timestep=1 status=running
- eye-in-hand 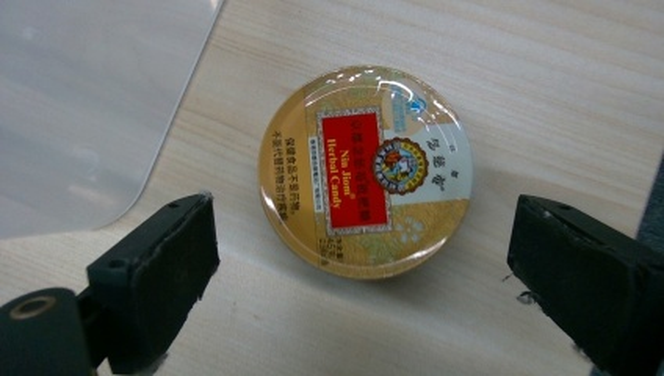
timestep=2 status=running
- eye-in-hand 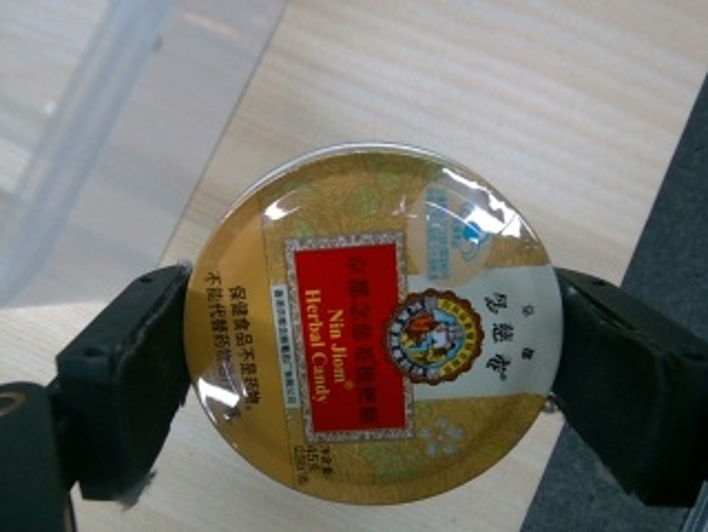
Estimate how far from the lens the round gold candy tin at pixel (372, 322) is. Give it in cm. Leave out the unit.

7.6

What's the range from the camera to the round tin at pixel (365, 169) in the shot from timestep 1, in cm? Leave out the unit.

10.9

